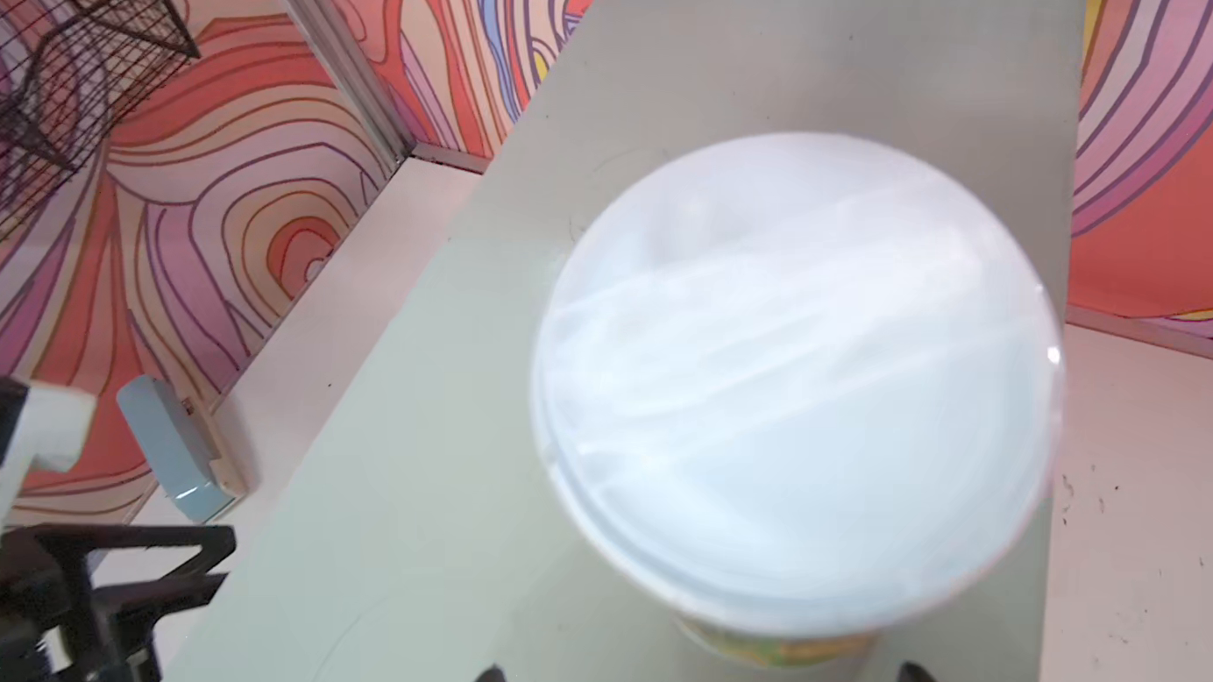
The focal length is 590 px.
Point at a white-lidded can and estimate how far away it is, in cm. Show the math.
Pixel: (798, 362)
Endpoints: (614, 201), (984, 571)
Span in pixels = sqrt((984 - 614)**2 + (571 - 201)**2) = 523 px
Real span ~ 7.2 cm
Depth = focal length * real span / span in pixels = 590 * 7.2 / 523 = 8.1 cm
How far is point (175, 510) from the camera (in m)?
0.57
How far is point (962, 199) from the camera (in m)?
0.09
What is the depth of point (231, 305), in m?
0.68
